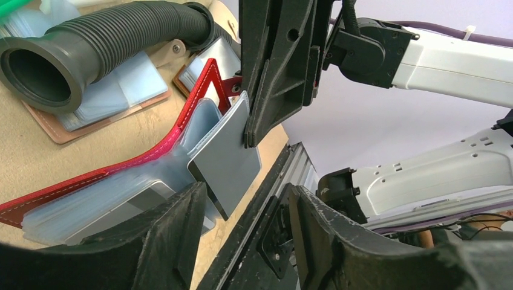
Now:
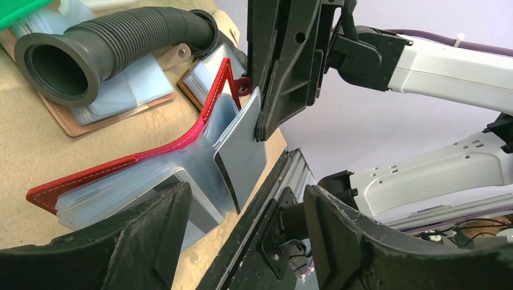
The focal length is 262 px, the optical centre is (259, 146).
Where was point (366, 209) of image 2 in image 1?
[368, 208]
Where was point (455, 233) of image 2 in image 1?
[460, 227]
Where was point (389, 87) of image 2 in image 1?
[393, 84]
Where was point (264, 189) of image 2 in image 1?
[265, 186]
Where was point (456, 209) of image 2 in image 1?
[461, 204]
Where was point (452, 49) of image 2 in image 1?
[462, 43]
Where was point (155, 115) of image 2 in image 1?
[149, 116]
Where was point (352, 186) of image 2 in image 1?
[355, 185]
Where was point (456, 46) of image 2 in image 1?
[466, 39]
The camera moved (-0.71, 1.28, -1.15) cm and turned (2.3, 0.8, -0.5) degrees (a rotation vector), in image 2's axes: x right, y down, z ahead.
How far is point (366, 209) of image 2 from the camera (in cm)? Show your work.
In image 1: (368, 208)
Lens distortion: small
Corrected for the turn = (368, 208) rotated by (-2.3, -0.8, 0.5) degrees = (364, 220)
Parallax in y = 220 - 209 = 11 px
Pixels from centre = 220 - 146 = 74 px
Depth = (focal length * move down - pixels from centre * move ahead) / parallax = (262 * 1.28 - 74 * (-1.15)) / 11 = (335.36 - (-85.1)) / 11 = 420.46 / 11 = 38.2 cm
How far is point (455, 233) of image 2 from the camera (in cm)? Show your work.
In image 1: (460, 227)
Lens distortion: small
Corrected for the turn = (460, 227) rotated by (-2.3, -0.8, 0.5) degrees = (456, 239)
Parallax in y = 239 - 233 = 6 px, too small to triangulate
Estimated depth ~ 69.3 cm
